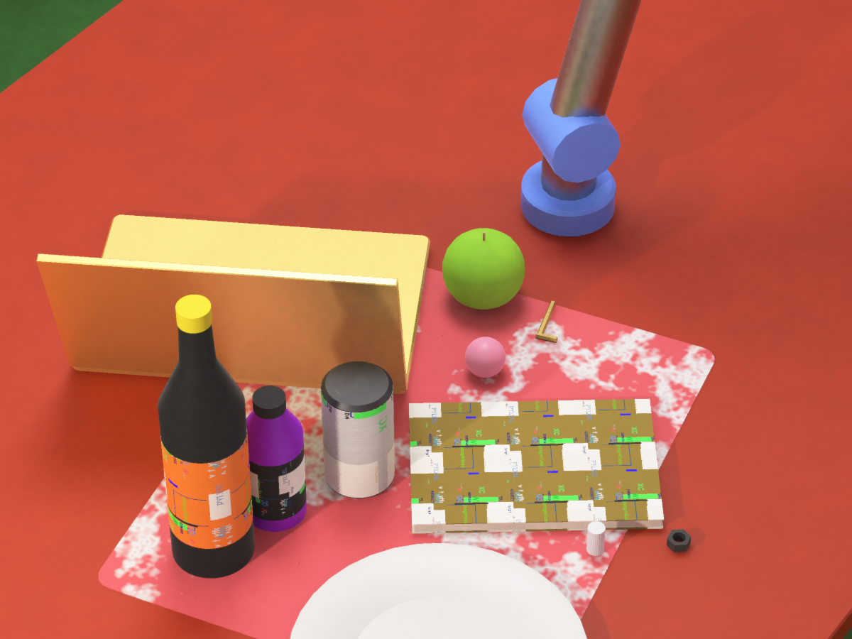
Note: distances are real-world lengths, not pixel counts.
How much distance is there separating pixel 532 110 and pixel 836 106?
15.53 inches

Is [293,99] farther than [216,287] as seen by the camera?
Yes

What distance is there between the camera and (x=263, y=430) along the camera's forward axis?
2.44 m

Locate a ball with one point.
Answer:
(485, 357)

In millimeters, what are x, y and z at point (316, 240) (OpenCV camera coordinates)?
(-112, -81, 2796)

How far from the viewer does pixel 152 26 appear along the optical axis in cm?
308.4

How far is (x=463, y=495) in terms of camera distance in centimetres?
253.2

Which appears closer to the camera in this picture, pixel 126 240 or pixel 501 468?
pixel 501 468

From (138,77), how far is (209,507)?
0.76 m

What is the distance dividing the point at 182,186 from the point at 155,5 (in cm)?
32.4

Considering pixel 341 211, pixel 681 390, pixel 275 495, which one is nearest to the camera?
pixel 275 495

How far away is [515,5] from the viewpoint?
311.1cm

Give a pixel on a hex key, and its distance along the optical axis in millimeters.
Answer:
[544, 324], 2711 millimeters

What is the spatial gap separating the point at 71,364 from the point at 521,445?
0.45 m

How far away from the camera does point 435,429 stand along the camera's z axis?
2.60 metres

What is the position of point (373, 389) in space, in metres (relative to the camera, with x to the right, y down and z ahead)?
(-0.048, 0.064, 2.479)

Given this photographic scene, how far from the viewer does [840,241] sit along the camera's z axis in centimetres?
281.1

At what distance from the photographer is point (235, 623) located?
243.6 cm

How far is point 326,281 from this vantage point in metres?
2.47
